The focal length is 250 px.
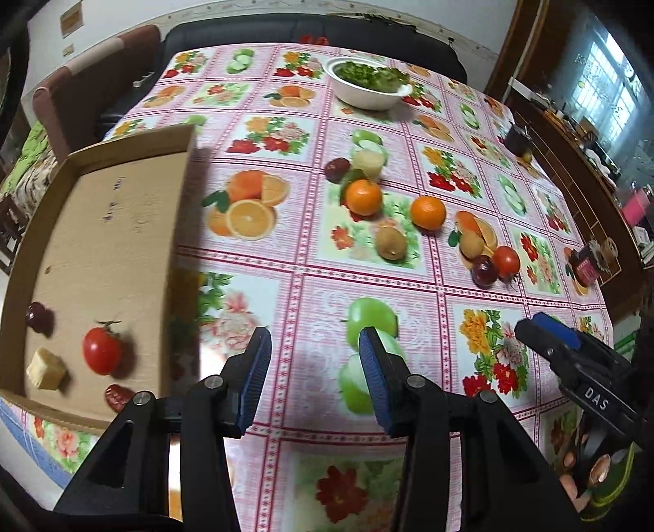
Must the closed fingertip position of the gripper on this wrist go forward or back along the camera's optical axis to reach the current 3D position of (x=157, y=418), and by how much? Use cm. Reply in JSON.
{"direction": "back", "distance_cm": 7.0}

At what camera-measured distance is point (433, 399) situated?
66 mm

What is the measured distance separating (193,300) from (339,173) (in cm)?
18.2

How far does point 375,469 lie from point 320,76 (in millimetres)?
555

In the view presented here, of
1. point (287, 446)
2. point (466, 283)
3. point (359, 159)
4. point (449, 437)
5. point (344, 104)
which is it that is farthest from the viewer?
point (344, 104)

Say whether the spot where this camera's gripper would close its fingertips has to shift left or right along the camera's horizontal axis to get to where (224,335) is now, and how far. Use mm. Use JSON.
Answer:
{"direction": "left", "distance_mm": 63}

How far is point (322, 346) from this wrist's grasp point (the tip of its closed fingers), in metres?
0.045

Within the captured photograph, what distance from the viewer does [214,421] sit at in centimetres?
6.0

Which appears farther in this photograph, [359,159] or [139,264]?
[359,159]

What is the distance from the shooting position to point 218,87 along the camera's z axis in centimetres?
34.6

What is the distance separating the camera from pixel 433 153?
30.8 cm

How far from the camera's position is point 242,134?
282 millimetres

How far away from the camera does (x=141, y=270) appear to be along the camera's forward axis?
0.570 feet

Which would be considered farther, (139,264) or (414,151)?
(414,151)

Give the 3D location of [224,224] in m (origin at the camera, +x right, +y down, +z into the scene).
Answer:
(-0.080, -0.039, 0.212)

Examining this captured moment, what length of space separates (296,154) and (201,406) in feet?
0.885

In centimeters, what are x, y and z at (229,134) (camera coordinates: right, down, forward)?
(-11.0, -17.2, 28.0)

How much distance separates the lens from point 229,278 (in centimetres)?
18.8

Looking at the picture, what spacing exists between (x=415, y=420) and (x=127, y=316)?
0.198 meters

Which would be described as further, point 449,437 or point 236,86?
point 236,86

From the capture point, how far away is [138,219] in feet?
0.649

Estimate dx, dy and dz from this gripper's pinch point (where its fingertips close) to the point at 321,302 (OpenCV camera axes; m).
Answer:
(0.006, -0.009, 0.057)

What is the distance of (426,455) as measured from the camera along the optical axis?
1.79 inches

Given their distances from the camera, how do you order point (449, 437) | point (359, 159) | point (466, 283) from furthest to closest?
point (359, 159), point (466, 283), point (449, 437)

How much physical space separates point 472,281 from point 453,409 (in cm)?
18.4

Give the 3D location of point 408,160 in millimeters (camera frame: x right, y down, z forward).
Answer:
(122, -140, 291)

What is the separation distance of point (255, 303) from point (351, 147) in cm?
22.4
